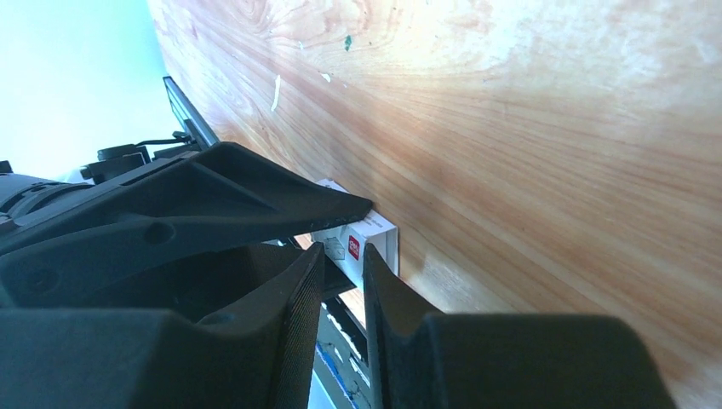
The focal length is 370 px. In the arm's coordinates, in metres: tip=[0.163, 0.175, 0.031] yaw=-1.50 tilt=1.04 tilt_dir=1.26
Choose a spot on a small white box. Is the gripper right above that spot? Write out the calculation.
Small white box: pixel (344, 239)
Spot straight below the gripper: (385, 233)
Offset right in the picture ≈ -0.009 m
Offset up in the picture ≈ -0.002 m
Picture right, in the arm's axes = (cos(yaw), sin(yaw)) = (cos(-1.50), sin(-1.50)) = (0.071, -0.997)
Picture up, in the arm's axes = (-sin(yaw), cos(yaw)) = (0.997, 0.071)
Move = offset right · picture right + offset up · picture up = -0.009 · (0.071, -0.997) + (-0.002) · (0.997, 0.071) = (-0.003, 0.009) m
Goal = tip + move = (0.163, 0.175) + (-0.003, 0.009) = (0.160, 0.184) m
Distance to move = √((-0.003)² + 0.009²) = 0.009 m
Lined up (within 0.02 m)? 0.009 < 0.02, so yes
